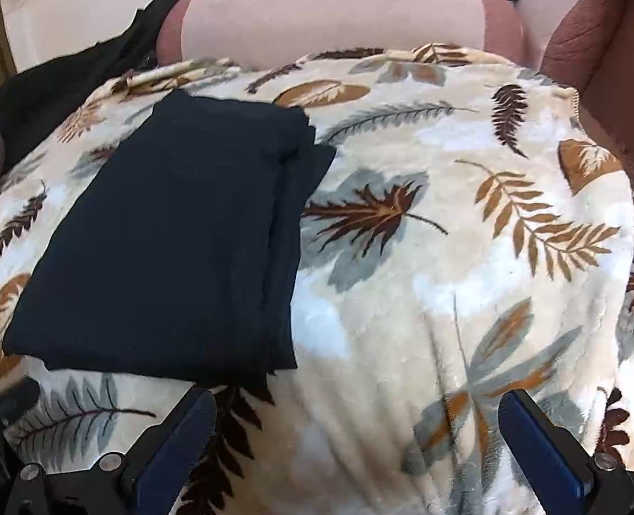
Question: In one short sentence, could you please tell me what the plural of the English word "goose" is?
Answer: The plural of "goose" is "geese".

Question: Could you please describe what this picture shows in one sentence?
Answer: A folded black cloth lies on a cream, leaf-patterned blanket, with pink and reddish-brown upholstery behind it and dark gripper fingers at the bottom edge.

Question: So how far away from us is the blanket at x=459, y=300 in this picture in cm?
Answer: 23.1 centimeters.

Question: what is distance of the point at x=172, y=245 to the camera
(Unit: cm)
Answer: I'd say 21.4 centimeters.

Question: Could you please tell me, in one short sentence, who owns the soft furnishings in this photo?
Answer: I can't tell from the photo who owns them.

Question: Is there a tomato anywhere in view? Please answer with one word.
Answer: No

